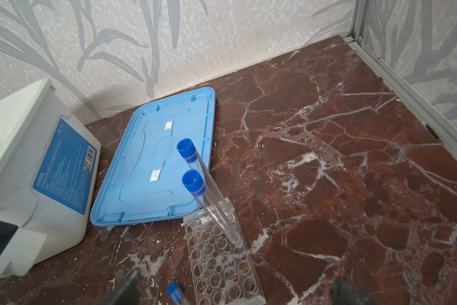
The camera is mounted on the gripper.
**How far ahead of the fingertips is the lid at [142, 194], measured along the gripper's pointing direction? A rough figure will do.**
Counting only the direction the gripper points, the lid at [142, 194] is ahead of the jaw tips by 27 cm.

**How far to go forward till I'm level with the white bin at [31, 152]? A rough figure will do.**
In the gripper's forward direction, the gap from the tips to the white bin at [31, 152] measures 25 cm.

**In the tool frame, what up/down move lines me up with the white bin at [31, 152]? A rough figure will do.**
For the arm to point straight at the white bin at [31, 152], its up/down shift in the gripper frame is 3 cm down.

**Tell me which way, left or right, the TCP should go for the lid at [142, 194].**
To reach the lid at [142, 194], the hand has to go left.

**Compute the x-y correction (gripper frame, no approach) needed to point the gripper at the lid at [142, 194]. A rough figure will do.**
In the end effector's frame, pointing the fingers straight at the lid at [142, 194] calls for a shift of 17 cm left and 12 cm down.

